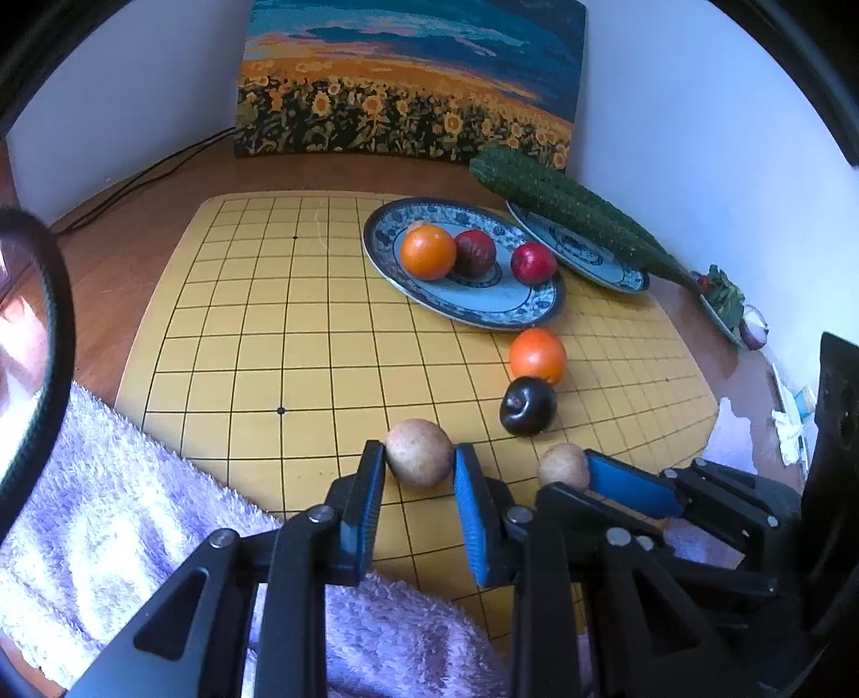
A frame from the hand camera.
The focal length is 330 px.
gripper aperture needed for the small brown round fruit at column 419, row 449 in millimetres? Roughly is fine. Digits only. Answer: 23
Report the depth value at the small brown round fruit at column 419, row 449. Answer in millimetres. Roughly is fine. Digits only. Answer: 108
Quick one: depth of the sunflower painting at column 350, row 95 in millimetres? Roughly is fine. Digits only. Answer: 284
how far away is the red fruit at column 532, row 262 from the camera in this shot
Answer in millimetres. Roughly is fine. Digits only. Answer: 203
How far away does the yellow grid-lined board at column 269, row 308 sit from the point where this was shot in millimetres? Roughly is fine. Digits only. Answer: 164
